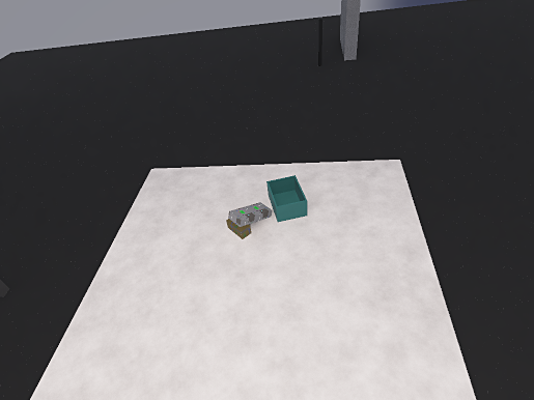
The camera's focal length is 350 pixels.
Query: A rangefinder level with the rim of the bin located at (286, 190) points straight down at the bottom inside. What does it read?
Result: 2.2 inches
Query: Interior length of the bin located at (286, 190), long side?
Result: 4.8 inches
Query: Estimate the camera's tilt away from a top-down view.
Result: 49 degrees
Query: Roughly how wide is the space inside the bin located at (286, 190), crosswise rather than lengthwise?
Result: 3.4 inches
